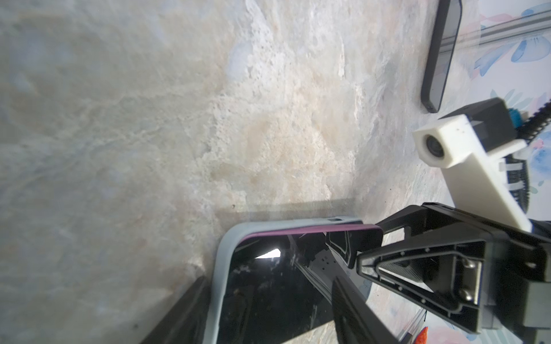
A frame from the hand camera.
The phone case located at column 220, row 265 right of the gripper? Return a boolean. false
